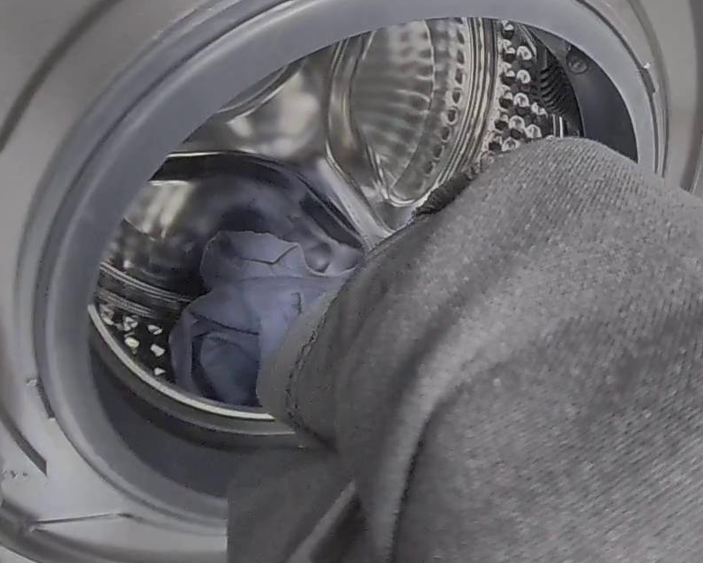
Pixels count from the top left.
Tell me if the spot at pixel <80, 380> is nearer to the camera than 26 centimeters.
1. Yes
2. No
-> 1
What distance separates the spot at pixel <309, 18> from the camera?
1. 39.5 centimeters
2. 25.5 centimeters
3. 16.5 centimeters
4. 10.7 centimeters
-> 4
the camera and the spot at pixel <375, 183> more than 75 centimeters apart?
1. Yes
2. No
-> 2
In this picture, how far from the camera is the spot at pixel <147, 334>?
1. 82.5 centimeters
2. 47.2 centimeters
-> 2
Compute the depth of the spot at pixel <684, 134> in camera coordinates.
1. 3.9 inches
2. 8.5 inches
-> 2
